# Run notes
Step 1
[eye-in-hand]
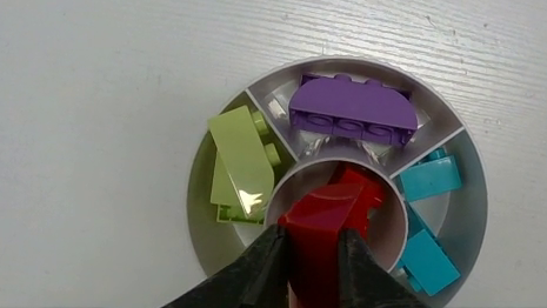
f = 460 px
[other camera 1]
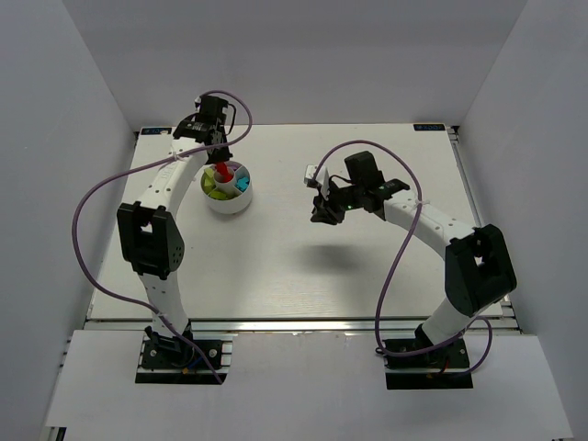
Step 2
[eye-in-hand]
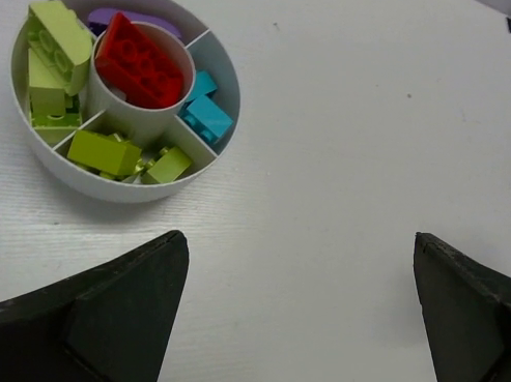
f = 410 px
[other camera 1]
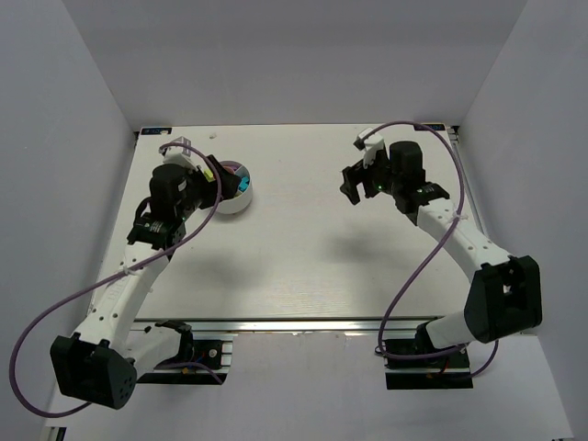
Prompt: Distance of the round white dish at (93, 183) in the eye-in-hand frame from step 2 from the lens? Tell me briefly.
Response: Approximately 26.5 cm.

